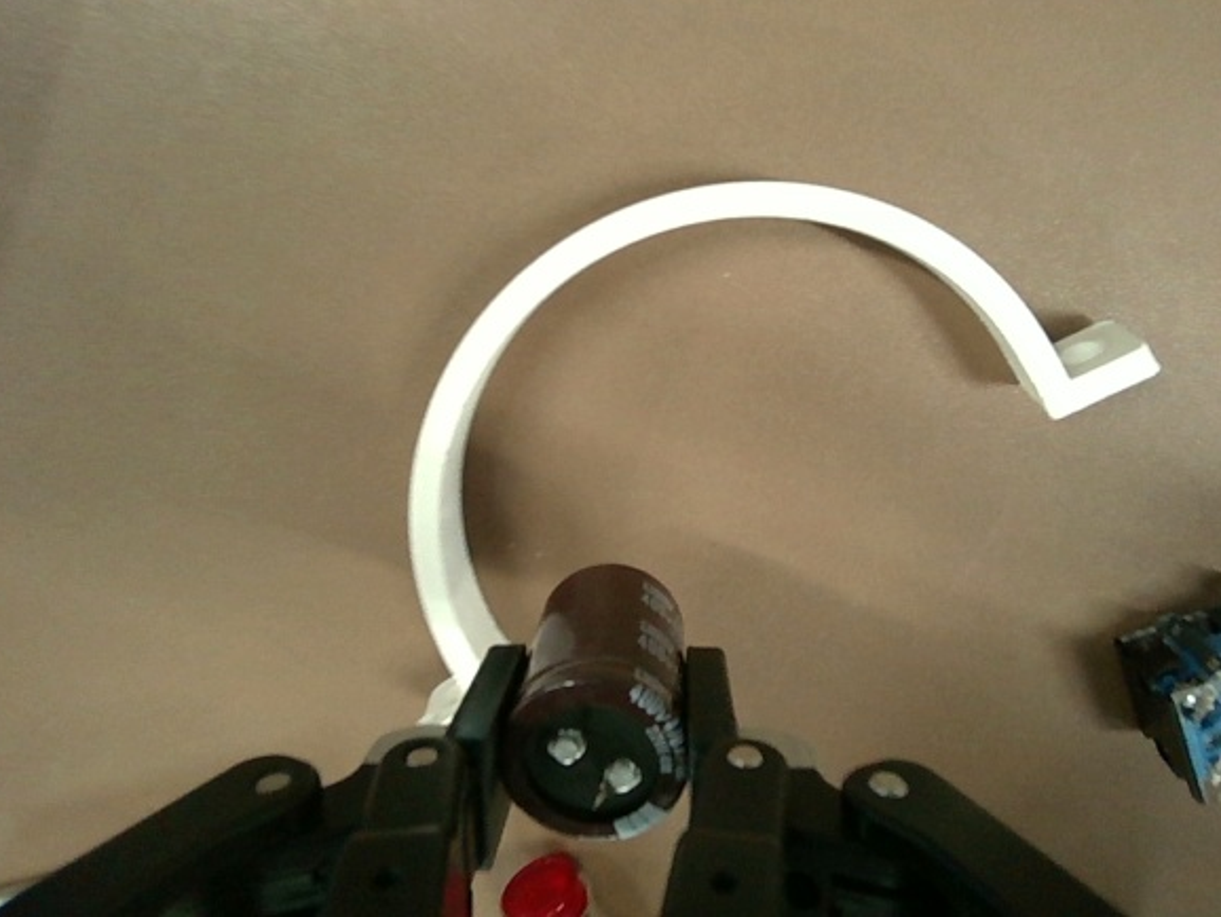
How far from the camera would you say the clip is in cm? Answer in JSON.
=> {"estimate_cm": 19.2}
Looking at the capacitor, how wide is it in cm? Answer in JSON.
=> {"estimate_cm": 2.7}
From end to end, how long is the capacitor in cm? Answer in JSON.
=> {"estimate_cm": 5.0}
